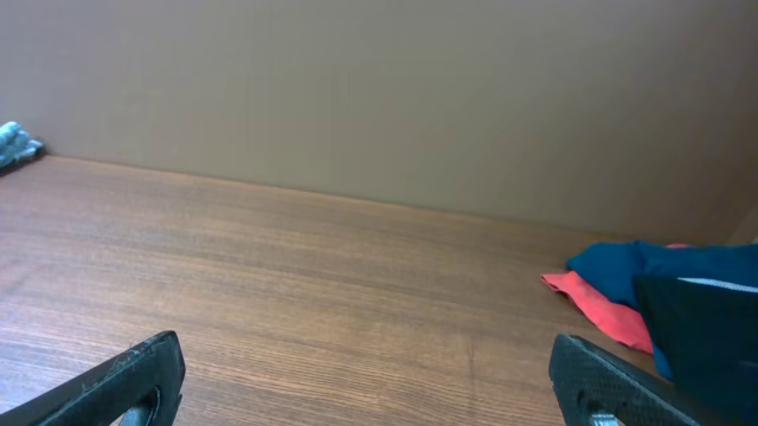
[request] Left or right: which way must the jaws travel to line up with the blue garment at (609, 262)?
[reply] right
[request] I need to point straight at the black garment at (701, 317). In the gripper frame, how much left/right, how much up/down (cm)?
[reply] right: 29.6 and down: 16.1
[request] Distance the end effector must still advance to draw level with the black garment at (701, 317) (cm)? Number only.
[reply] 20.6
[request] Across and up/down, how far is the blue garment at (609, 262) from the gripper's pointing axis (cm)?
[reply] right: 27.1 and down: 16.8
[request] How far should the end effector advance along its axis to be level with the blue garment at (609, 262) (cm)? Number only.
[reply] 31.2
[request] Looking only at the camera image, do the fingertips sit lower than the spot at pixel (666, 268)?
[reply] yes
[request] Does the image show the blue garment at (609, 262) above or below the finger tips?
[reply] above
